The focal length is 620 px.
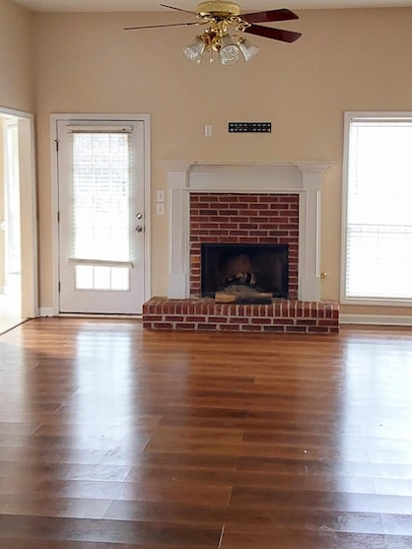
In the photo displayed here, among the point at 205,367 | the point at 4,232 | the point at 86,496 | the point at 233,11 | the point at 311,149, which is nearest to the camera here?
the point at 86,496

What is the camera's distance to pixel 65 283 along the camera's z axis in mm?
6583

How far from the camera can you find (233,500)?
2892 millimetres

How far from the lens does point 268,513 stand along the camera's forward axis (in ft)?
9.13

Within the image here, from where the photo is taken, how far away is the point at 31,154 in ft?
20.6

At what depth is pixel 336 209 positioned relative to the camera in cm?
609

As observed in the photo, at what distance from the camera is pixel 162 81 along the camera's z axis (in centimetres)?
612

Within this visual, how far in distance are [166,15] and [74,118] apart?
140cm

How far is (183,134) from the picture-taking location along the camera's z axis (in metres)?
6.18

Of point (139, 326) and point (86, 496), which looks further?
point (139, 326)

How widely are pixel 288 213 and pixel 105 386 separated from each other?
2.68 meters

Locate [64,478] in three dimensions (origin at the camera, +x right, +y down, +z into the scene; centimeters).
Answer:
(-68, 99, 311)

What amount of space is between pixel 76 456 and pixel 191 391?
3.69 ft

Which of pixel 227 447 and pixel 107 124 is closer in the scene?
pixel 227 447

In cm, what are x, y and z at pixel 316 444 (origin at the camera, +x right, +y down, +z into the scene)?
(61, 93, 346)

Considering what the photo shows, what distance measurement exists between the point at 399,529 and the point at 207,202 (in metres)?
4.08

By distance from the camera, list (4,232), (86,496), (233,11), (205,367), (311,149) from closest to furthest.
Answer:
(86,496) → (233,11) → (205,367) → (311,149) → (4,232)

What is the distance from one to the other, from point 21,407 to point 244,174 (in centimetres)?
319

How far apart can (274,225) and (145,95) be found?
186 cm

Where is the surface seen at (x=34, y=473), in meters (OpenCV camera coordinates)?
(-0.84, 0.98, 3.16)

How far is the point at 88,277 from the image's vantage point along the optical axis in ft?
21.5

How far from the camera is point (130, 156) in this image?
20.6ft
